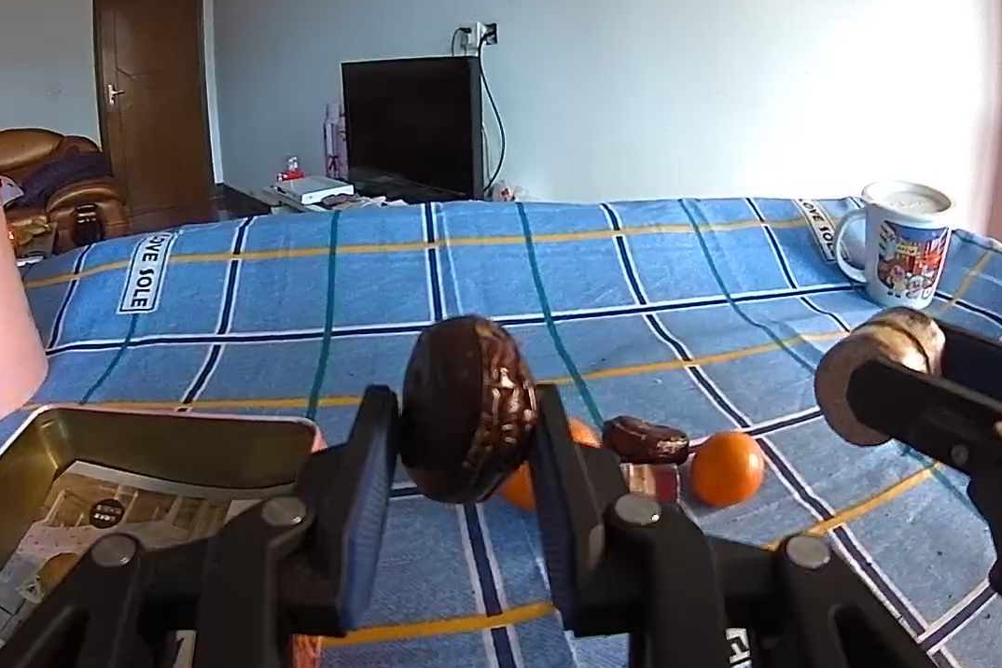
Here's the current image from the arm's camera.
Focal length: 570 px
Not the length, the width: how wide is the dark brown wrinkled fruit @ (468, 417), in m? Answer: 0.026m
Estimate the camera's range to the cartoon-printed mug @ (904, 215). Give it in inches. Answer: 14.4in
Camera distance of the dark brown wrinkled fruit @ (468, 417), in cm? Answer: 9.9cm
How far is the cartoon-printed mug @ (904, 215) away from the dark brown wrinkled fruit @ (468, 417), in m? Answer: 0.455m
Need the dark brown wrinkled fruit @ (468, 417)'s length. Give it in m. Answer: 0.037m
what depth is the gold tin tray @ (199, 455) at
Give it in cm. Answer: 22.6cm
